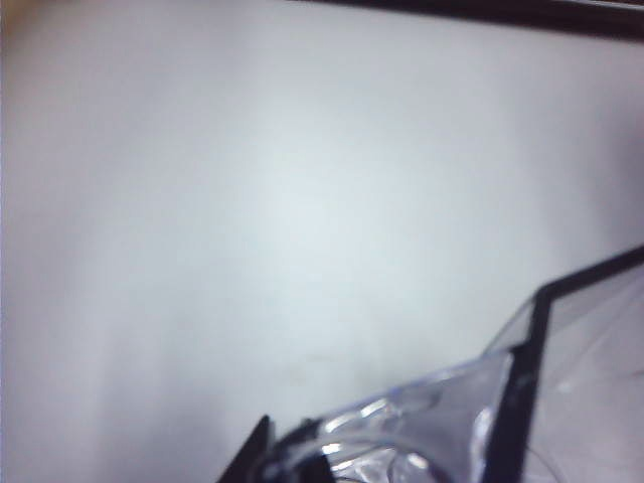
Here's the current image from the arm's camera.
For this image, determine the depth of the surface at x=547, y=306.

201 mm

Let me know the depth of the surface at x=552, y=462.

168 mm

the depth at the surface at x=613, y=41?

325 mm

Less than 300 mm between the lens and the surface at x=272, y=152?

yes

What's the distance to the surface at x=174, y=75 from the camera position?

218 mm

